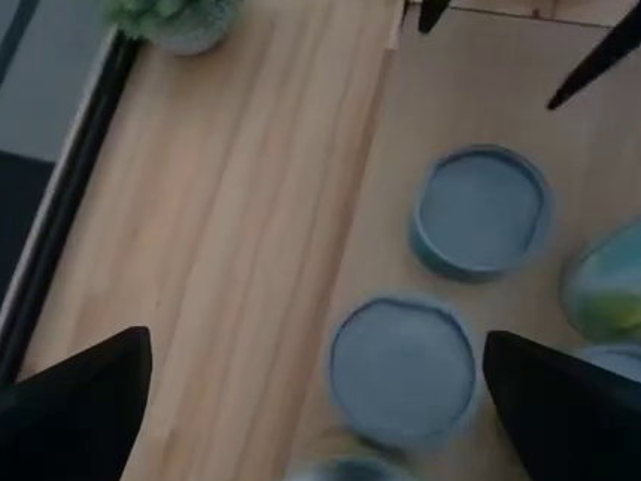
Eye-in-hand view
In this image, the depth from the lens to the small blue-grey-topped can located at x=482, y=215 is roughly 234 millimetres.
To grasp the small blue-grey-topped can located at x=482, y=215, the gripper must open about 62 millimetres.
